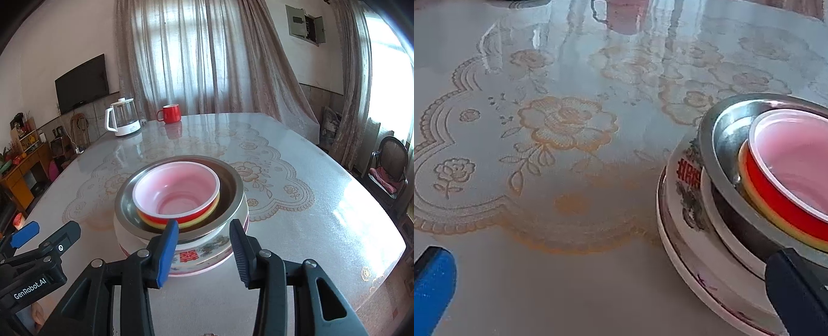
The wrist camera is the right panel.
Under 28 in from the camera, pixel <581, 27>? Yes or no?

Yes.

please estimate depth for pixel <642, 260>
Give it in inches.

8.1 in.

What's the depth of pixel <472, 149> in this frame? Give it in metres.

0.256 m.

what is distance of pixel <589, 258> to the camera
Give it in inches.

7.9 in.

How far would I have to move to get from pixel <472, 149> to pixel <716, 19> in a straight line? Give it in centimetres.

50.3 cm.

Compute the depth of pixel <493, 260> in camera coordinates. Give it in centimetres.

19.0 cm.

